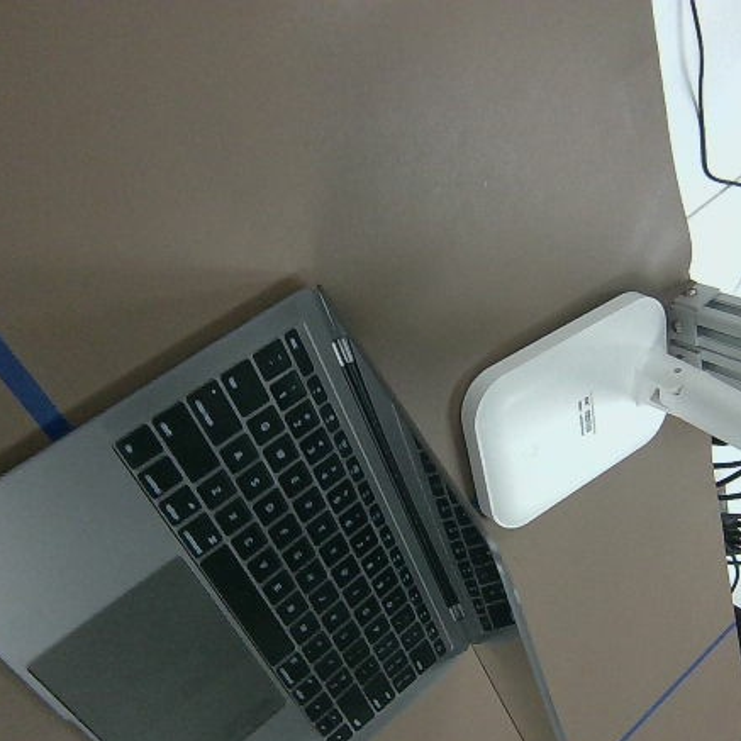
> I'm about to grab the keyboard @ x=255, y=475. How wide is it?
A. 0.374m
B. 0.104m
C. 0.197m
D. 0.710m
B
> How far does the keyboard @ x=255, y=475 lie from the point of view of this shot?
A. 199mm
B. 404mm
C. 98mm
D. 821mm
B
